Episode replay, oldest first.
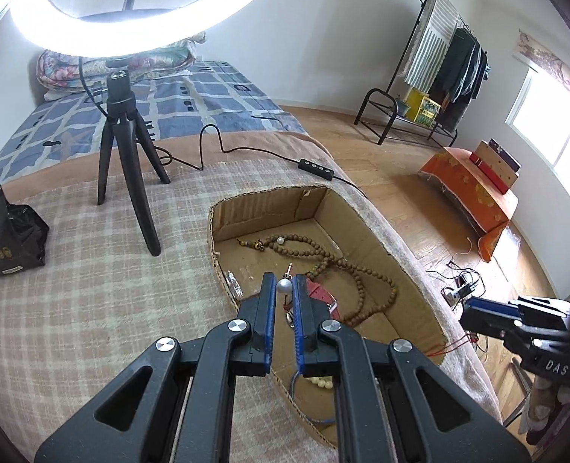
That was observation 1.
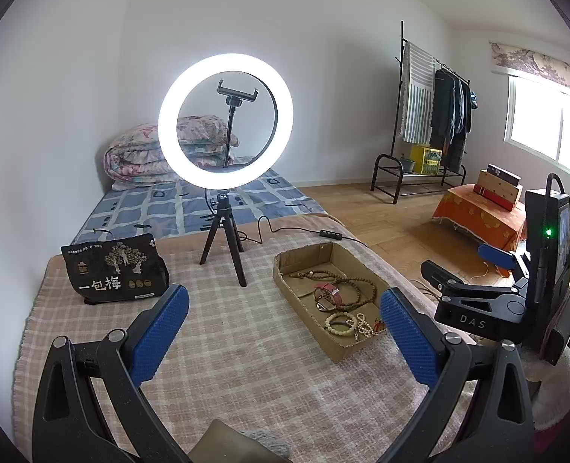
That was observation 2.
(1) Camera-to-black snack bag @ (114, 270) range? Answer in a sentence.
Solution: The camera's distance to the black snack bag @ (114, 270) comes out to 15.1 in.
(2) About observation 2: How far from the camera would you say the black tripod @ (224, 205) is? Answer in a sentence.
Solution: Seen from the camera, the black tripod @ (224, 205) lies at a depth of 18.4 in.
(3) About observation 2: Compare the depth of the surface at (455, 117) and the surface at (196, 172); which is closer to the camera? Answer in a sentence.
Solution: The nearer to the camera, of the surface at (455, 117) and the surface at (196, 172), is the surface at (196, 172).
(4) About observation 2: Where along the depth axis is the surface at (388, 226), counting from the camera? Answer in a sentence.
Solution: The z-distance from the camera to the surface at (388, 226) is 58.5 in.
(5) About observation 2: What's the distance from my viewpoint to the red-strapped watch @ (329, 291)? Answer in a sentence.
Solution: The depth of the red-strapped watch @ (329, 291) is 16.4 in.
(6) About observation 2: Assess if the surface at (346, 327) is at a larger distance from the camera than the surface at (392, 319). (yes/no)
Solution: yes
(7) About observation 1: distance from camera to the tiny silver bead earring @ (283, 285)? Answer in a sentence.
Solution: As far as I can tell, the tiny silver bead earring @ (283, 285) is 5.3 in from the camera.
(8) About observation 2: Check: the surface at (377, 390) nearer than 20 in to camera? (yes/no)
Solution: yes
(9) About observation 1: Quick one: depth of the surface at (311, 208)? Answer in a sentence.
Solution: The z-distance from the camera to the surface at (311, 208) is 12.5 in.
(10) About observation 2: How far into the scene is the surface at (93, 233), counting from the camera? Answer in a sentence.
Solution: The surface at (93, 233) appears at a camera distance of 25.6 in.
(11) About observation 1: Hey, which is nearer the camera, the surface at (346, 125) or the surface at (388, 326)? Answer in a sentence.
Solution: Looking at the surface at (346, 125) and the surface at (388, 326), what sits nearer the lens is the surface at (388, 326).
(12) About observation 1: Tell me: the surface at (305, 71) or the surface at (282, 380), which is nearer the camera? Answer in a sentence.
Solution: For the surface at (305, 71) versus the surface at (282, 380), closer to the camera is the surface at (282, 380).
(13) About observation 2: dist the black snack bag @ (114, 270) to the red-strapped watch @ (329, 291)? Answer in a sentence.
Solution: Between the black snack bag @ (114, 270) and the red-strapped watch @ (329, 291), the distance is 17.2 in.
